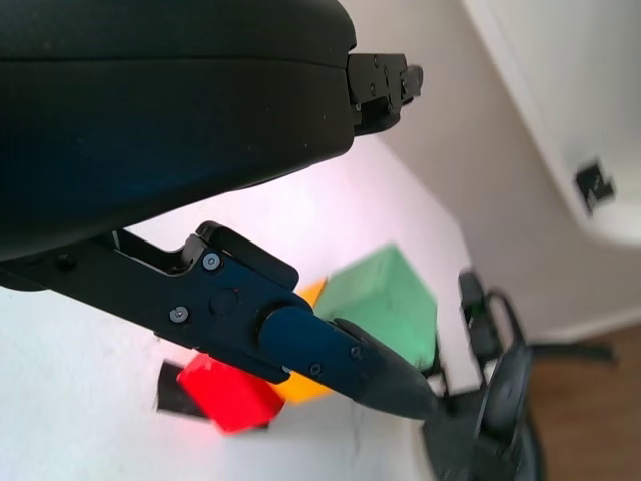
Work out how far point column 89, row 362 is from the camera's viewpoint. (in centimetres)
Roughly 19.6 cm
Point column 28, row 400 vs point column 140, row 371: is the first one nearer the camera?
Yes
What is the true 3D distance from point column 89, row 362 to point column 76, row 354? (in centimetres)
Roughly 0.7 cm
what is distance of point column 187, row 427 to the camera
(in centimetres)
Roughly 22.0 cm
